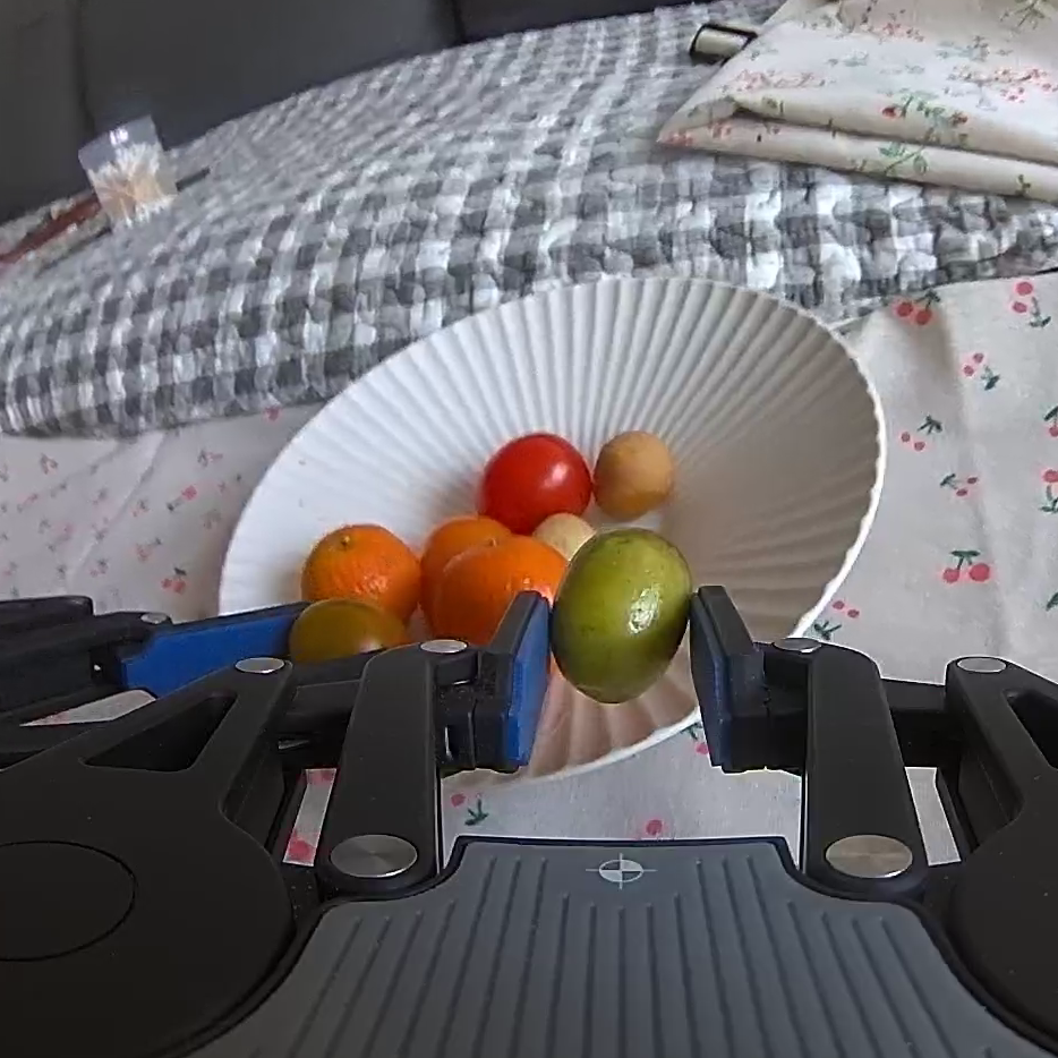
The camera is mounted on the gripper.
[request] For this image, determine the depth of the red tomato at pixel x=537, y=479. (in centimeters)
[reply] Around 26.8 centimeters.
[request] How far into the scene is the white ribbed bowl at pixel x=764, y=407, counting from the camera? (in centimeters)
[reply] Around 27.3 centimeters.
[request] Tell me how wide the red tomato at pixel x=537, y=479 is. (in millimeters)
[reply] Around 38 millimeters.
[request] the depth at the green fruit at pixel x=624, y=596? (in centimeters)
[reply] Around 13.4 centimeters.
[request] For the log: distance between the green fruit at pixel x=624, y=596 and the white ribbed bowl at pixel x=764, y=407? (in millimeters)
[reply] Around 149 millimeters.
